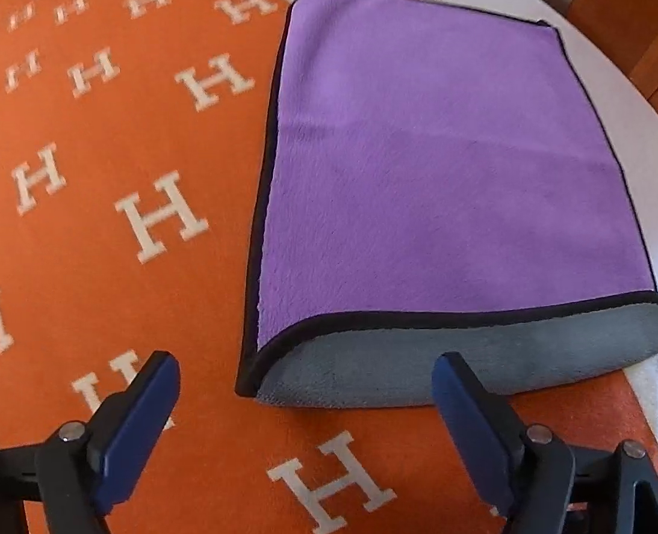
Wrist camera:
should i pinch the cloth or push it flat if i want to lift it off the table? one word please pinch
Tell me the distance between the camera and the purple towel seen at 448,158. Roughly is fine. About 21cm.
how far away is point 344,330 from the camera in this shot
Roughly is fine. About 16cm.
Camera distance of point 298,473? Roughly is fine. About 16cm.
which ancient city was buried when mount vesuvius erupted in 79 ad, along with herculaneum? pompeii
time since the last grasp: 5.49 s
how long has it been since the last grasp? it's been 5.49 s since the last grasp.
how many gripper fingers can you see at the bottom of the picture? two fingers
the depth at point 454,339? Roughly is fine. About 17cm.
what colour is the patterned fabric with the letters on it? the patterned fabric is orange with pale letters.
